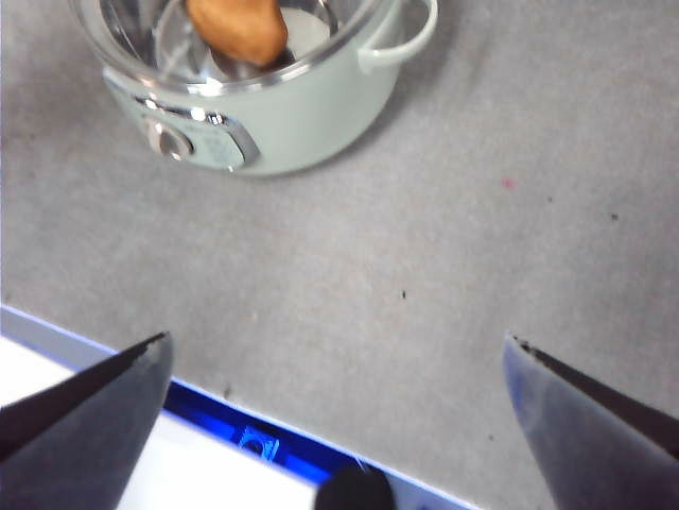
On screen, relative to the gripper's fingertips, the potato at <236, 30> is higher.
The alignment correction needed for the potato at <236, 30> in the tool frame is 8.3 centimetres to the left and 9.8 centimetres up.
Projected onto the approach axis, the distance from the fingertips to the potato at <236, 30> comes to 28.3 centimetres.
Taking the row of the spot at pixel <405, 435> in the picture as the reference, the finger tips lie above it.
